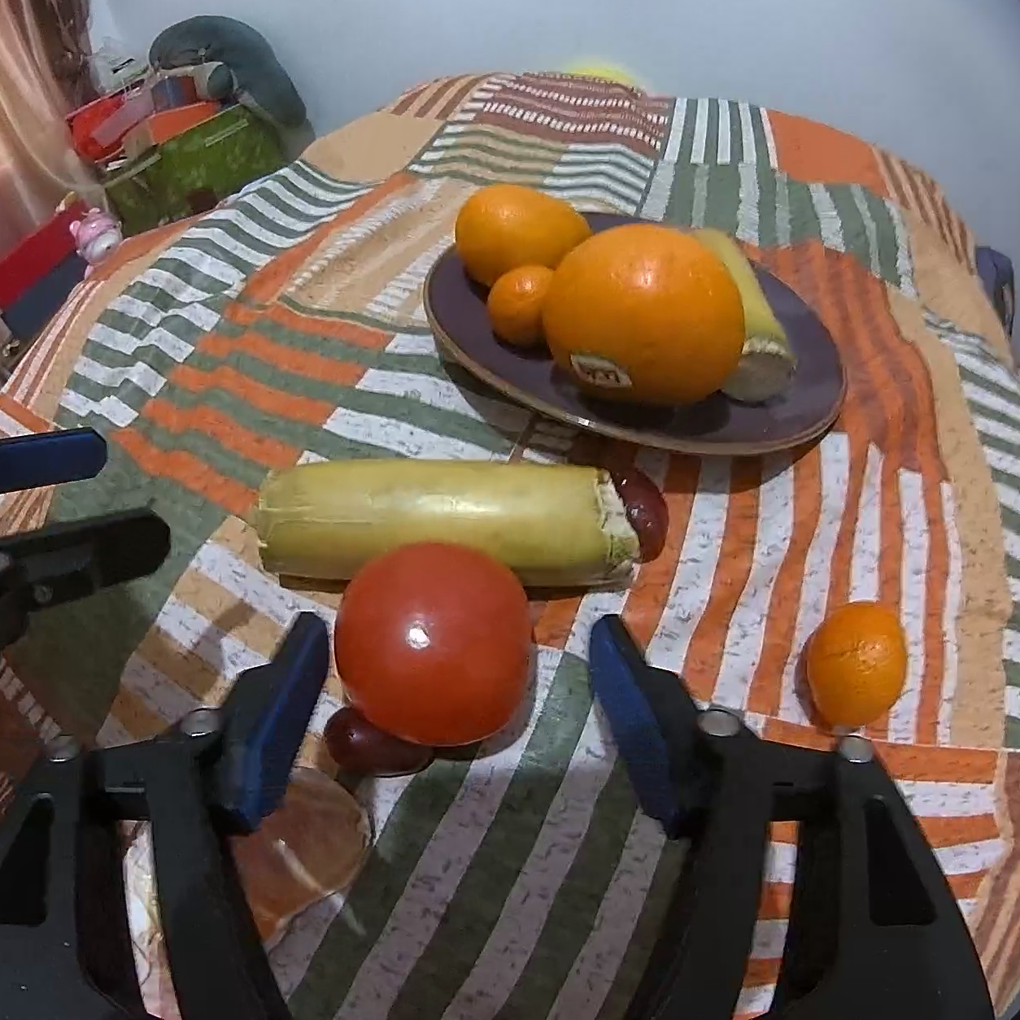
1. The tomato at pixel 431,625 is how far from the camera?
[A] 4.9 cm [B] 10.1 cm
B
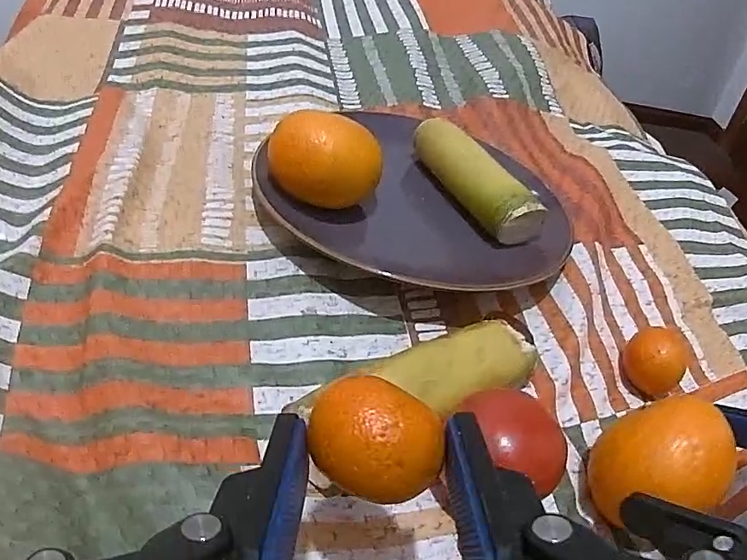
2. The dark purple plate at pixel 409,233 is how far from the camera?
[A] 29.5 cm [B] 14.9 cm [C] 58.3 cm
A
